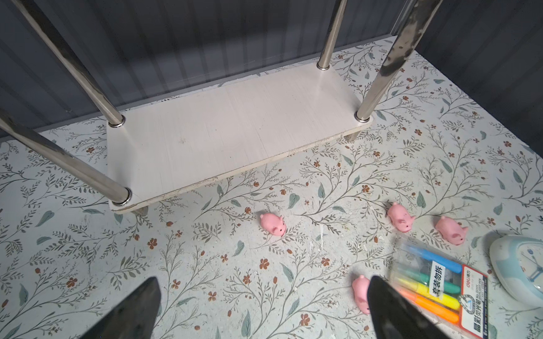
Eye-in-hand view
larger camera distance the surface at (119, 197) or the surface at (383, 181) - The surface at (383, 181)
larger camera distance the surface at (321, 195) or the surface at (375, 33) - The surface at (375, 33)
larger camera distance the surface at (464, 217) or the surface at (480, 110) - The surface at (480, 110)
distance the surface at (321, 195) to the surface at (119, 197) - 0.35 meters
